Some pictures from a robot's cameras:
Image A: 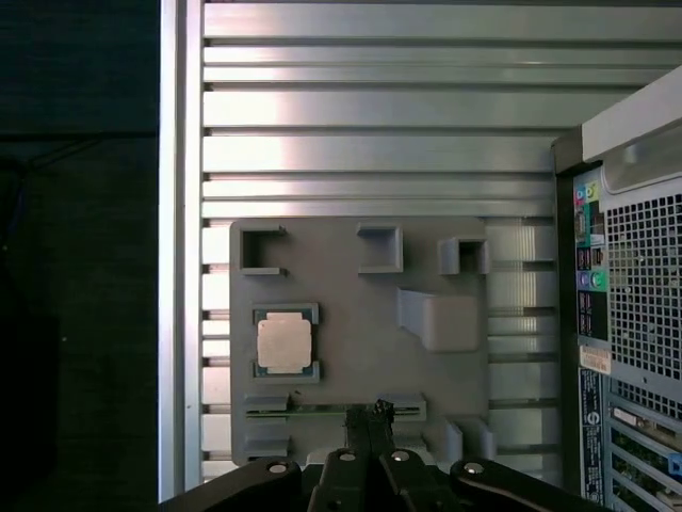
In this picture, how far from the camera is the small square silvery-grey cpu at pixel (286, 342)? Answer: Close to 13.4 in.
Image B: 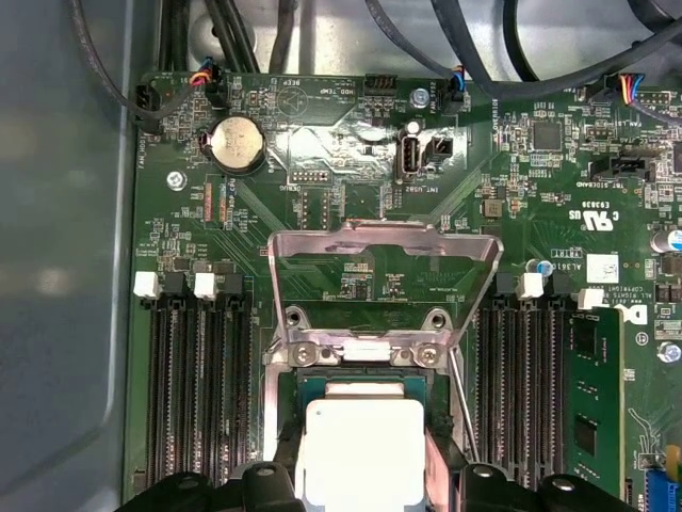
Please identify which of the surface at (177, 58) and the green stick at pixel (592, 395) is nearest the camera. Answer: I'd say the green stick at pixel (592, 395).
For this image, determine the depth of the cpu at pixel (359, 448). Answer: 5.9 in or so.
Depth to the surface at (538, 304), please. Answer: Estimated at 6.3 in.
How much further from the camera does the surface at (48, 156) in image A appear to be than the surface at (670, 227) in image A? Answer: 33.4 in more distance.
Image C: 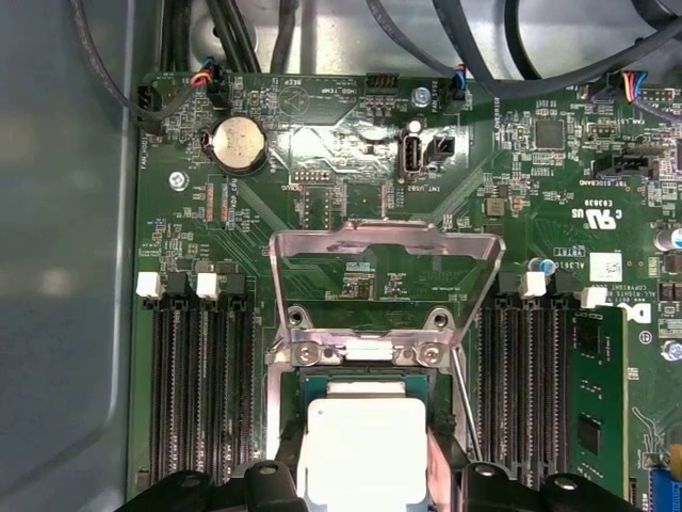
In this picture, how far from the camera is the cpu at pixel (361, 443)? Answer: Close to 5.8 in.
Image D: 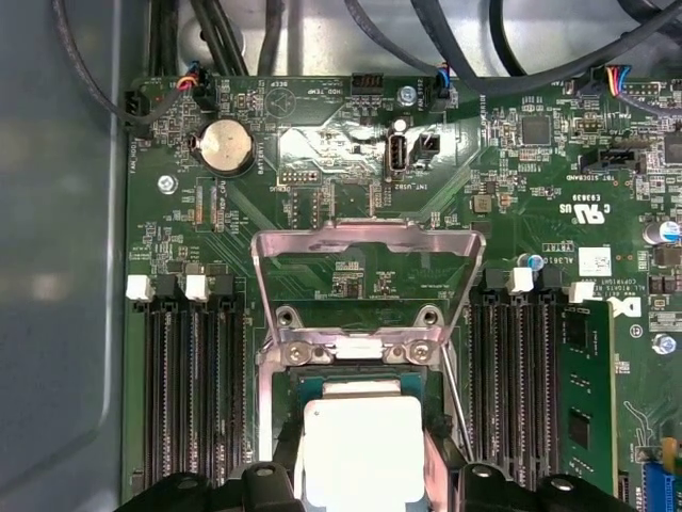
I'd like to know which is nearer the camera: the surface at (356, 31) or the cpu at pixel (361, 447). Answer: The cpu at pixel (361, 447), it seems.
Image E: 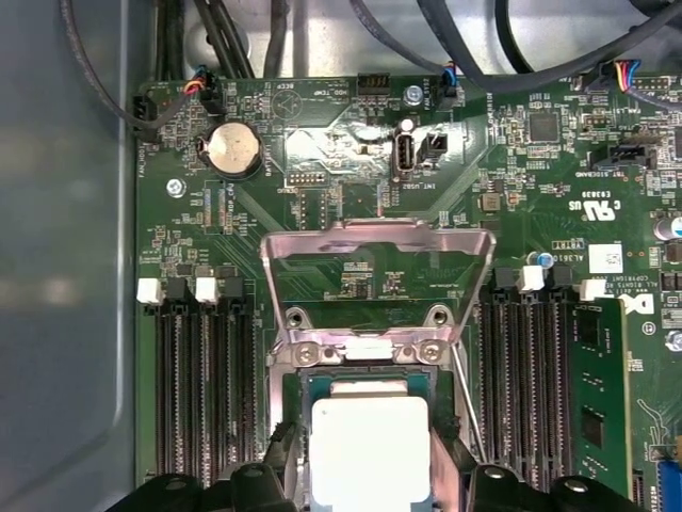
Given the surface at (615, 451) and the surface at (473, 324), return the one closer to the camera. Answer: The surface at (615, 451) is closer.
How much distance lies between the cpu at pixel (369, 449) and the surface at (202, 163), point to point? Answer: Somewhere around 5.0 in.
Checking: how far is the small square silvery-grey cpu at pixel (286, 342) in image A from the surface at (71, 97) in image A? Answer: My estimate is 49.5 in.
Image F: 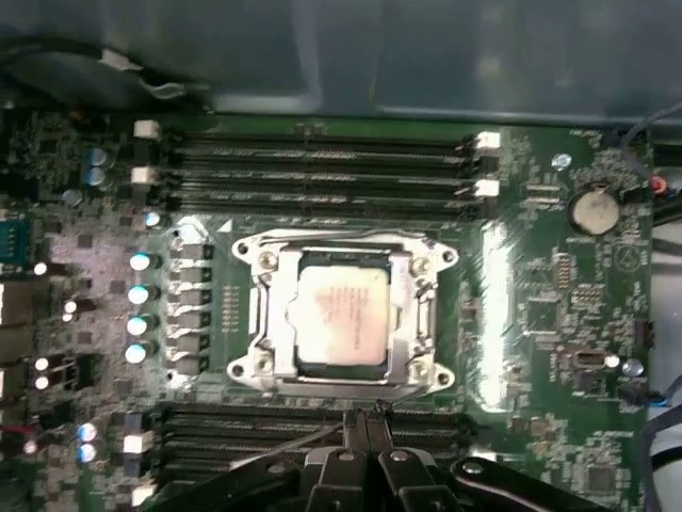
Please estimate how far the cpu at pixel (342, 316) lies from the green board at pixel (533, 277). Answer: Around 3.6 in, point to point.
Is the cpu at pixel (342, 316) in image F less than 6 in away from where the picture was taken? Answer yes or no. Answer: No.
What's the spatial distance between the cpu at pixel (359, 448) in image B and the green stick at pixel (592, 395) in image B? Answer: It comes to 3.3 in.
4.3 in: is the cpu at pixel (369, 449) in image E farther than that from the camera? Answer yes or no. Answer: Yes.
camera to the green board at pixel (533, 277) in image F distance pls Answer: 7.7 in from the camera.
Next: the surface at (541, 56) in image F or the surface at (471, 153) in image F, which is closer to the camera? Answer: Going with the surface at (541, 56) in image F.
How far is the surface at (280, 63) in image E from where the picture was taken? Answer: Maybe 7.2 in.
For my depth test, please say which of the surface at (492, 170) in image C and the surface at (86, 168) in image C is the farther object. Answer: The surface at (492, 170) in image C is more distant.
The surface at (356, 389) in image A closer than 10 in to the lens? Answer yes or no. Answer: No.
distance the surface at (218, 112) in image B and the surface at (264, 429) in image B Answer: My estimate is 4.9 in.
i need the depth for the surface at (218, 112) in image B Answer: That's 6.5 in.
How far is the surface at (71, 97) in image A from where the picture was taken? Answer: About 47.6 in.
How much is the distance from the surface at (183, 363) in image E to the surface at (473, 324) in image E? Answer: My estimate is 4.4 in.
